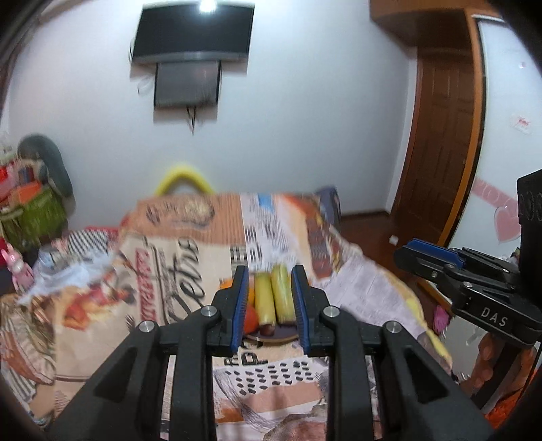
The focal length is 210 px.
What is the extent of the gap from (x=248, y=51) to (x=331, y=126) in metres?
0.84

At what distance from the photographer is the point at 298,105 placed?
131.6 centimetres

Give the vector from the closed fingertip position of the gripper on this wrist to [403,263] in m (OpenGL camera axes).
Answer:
(0.103, 0.000, -0.006)

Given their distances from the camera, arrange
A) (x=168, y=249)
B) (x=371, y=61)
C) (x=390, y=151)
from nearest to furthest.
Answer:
(x=168, y=249) < (x=371, y=61) < (x=390, y=151)

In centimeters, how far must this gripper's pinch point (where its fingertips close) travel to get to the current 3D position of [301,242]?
45.1

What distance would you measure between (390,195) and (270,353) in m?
2.29

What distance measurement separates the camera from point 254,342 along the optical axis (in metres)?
0.31

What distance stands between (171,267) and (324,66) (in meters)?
1.59

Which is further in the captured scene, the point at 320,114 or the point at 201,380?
the point at 320,114

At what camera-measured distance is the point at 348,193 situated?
1881 mm

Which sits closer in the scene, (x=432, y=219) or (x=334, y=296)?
(x=334, y=296)

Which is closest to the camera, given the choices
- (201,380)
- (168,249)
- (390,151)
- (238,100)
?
(201,380)

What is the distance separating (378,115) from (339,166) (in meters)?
0.65

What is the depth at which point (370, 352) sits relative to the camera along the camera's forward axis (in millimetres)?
61

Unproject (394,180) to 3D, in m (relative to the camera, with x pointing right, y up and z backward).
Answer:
(1.360, 0.415, -1.993)

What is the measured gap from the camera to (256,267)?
1.613 ft

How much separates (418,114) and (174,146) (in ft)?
7.26

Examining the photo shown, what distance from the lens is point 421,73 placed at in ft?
4.27

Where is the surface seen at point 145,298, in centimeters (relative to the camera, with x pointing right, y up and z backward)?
(-25.0, -15.9, -33.7)

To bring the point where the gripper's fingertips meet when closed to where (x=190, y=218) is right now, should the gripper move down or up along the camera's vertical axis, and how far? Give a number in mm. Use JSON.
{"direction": "up", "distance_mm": 36}

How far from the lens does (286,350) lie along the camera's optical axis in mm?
298

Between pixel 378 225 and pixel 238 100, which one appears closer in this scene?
pixel 238 100

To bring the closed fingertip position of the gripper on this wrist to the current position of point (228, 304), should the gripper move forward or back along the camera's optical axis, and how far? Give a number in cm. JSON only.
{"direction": "back", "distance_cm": 4.4}

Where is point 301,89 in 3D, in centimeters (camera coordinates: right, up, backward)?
(21.3, 91.6, -126.2)

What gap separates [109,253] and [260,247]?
61.3 centimetres

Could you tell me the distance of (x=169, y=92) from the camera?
3.061ft

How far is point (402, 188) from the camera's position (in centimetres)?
190.0
